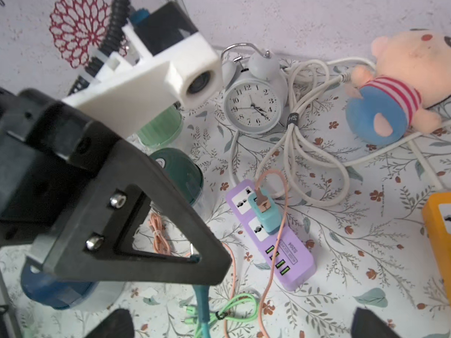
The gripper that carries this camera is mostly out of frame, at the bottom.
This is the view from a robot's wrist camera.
Operator: From the wrist camera, does the purple strip located at [291, 262] show up left or right of the gripper? Tell me briefly.
Robot: right
Operator: how far forward along the gripper's axis is the purple strip located at [291, 262] relative to the finger tips
Answer in mm. Tell me briefly.
Robot: Still 168 mm.
